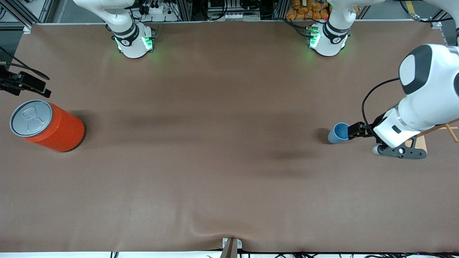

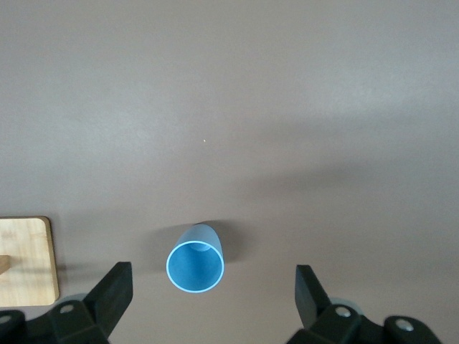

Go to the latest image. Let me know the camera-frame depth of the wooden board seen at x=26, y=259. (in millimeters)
About 472 millimeters
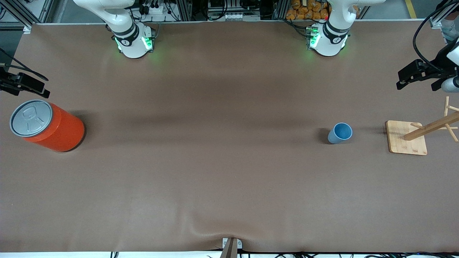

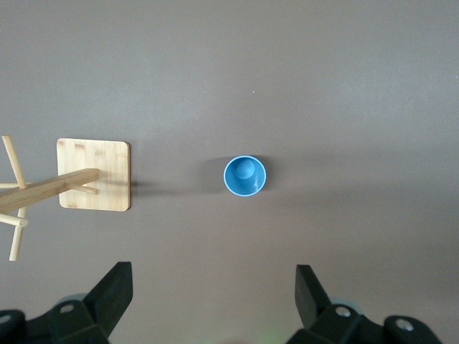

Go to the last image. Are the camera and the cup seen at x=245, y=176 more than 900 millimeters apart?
No
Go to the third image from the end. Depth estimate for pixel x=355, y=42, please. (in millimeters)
About 442 millimeters
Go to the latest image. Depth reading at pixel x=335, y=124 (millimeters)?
About 610 millimeters
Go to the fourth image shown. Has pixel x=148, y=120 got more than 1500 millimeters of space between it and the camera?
No
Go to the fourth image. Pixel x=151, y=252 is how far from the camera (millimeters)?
About 664 millimeters
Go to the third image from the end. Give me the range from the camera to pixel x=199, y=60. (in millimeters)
About 438 millimeters
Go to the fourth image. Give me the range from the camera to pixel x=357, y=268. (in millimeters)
About 663 millimeters
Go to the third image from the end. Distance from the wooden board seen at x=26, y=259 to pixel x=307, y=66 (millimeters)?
About 571 millimeters
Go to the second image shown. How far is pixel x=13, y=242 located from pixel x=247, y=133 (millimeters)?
About 435 millimeters
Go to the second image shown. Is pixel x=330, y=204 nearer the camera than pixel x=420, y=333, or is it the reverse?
Pixel x=420, y=333
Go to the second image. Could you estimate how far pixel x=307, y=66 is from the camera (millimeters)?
About 445 millimeters
